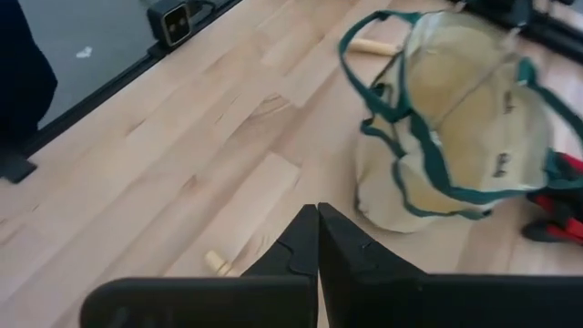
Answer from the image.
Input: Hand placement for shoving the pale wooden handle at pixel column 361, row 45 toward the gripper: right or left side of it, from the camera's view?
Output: Right.
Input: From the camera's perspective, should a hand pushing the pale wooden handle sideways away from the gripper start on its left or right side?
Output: Left.
